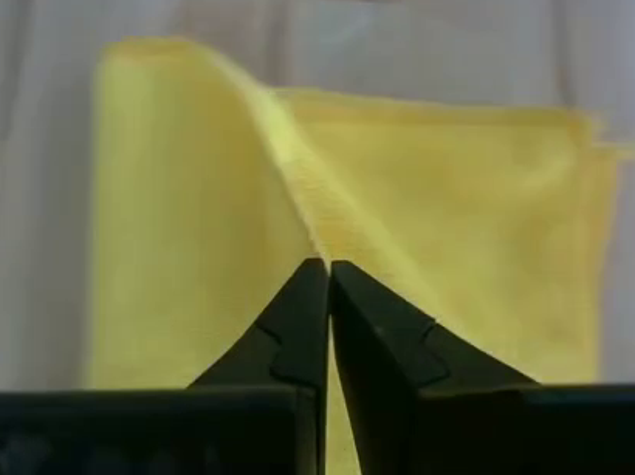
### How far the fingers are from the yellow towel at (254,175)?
about 6.4 centimeters

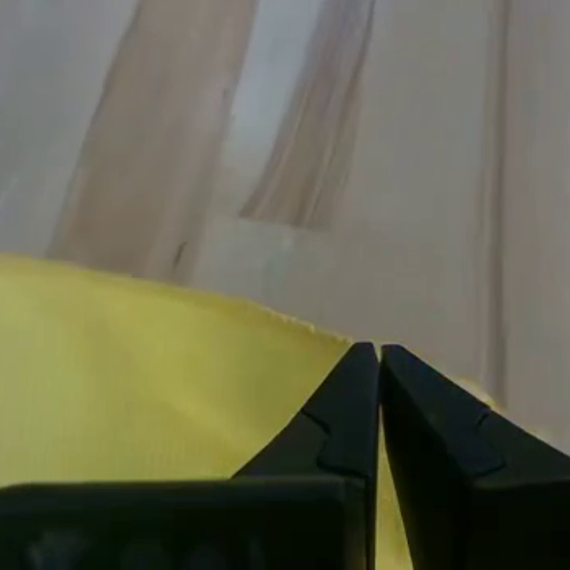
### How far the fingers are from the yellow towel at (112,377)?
about 8.6 centimeters

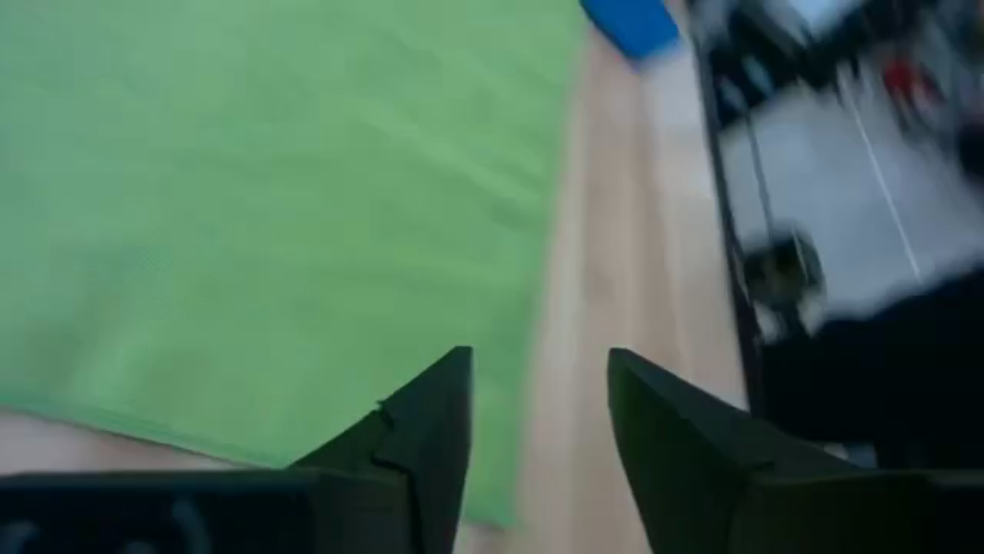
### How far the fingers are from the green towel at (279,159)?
about 16.0 centimeters

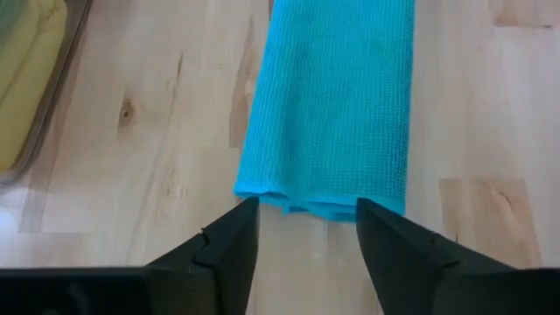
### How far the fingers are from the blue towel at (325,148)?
about 3.3 centimeters

